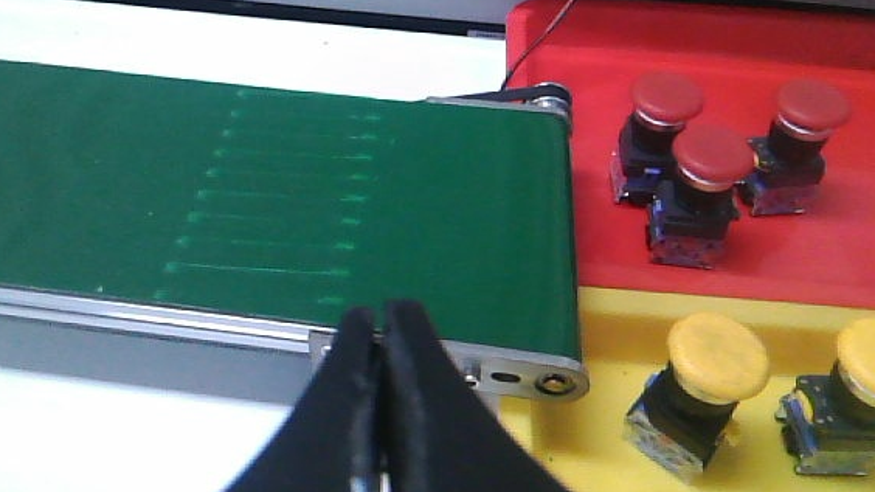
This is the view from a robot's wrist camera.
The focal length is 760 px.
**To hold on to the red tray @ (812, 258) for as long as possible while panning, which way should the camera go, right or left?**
right

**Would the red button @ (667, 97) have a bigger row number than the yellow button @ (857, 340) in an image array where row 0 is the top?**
no

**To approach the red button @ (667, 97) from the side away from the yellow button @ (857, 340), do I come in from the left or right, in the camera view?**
left

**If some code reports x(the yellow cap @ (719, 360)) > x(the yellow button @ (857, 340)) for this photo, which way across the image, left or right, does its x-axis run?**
left

